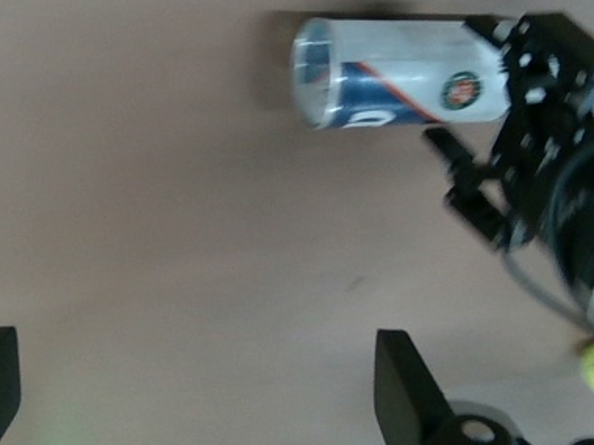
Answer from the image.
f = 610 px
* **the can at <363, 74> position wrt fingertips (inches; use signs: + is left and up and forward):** (-3.5, +3.2, +8.6)
